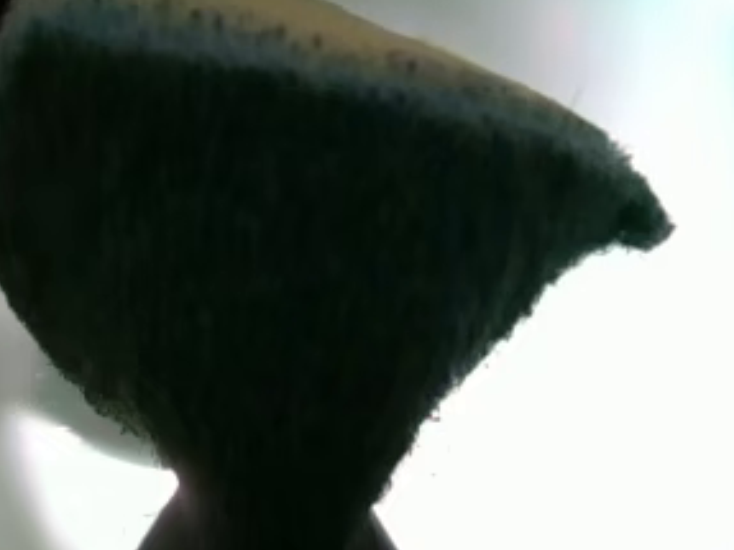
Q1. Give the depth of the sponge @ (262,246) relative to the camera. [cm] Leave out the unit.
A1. 7.1

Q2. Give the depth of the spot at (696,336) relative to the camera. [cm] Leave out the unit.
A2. 16.9

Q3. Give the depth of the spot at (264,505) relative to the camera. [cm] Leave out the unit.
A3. 7.5

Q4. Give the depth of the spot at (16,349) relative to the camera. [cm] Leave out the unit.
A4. 13.2

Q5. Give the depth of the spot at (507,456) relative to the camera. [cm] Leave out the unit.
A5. 16.7

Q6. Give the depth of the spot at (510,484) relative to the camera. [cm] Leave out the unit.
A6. 16.9

